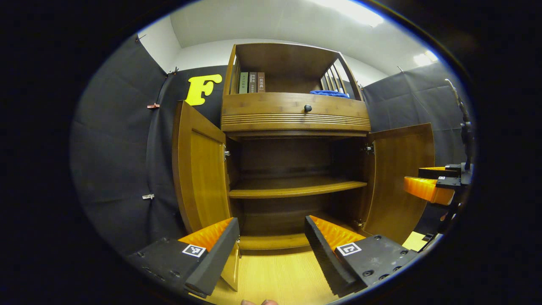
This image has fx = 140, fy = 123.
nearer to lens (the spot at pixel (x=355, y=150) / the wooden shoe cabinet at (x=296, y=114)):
wooden shoe cabinet at (x=296, y=114)
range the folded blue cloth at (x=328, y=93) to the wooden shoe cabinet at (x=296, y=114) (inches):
9
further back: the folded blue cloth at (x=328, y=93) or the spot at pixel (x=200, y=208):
folded blue cloth at (x=328, y=93)
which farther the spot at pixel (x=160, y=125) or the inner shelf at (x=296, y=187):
spot at pixel (x=160, y=125)
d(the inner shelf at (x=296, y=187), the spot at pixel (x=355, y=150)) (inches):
12
